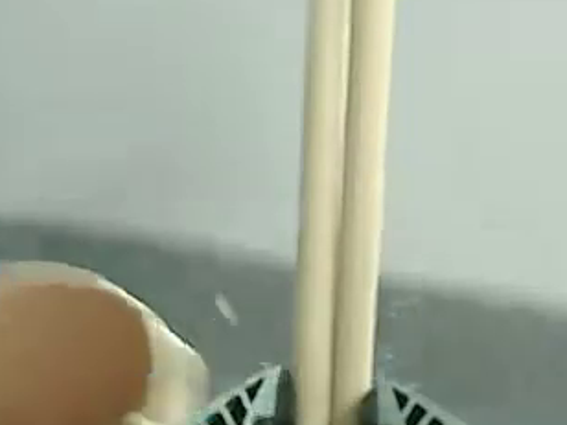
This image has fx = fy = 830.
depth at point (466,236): 48.6 centimeters
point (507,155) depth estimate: 44.7 centimeters
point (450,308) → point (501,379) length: 5.6 centimeters
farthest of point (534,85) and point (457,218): Point (457,218)
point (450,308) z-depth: 47.4 centimeters
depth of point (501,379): 43.6 centimeters
